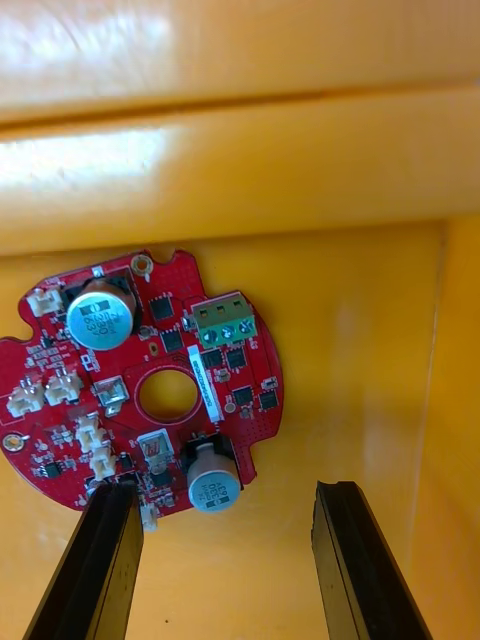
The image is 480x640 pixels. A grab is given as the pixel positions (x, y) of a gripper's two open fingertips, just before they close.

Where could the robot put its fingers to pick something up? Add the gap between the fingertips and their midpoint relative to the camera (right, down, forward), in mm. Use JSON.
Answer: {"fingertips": [[220, 263], [225, 365]], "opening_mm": 32, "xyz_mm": [-2, 2, 115]}

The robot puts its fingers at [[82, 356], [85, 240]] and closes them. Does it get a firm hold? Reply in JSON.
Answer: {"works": true}

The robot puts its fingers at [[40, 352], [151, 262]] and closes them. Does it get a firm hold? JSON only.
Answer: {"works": true}

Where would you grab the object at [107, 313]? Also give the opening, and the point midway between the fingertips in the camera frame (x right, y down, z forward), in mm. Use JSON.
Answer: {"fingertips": [[69, 237], [98, 369]], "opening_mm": 38, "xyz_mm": [-40, -1, 107]}

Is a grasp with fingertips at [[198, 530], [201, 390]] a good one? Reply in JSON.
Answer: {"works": true}

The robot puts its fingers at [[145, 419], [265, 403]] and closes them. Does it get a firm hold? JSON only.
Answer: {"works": false, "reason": "misses"}

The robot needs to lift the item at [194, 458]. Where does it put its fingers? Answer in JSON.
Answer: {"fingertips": [[148, 471], [263, 459]]}

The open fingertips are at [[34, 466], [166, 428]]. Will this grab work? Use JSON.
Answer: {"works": true}

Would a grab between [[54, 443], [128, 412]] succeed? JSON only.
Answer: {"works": false, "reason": "blocked"}

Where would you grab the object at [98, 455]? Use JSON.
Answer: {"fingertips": [[55, 457], [144, 436]]}

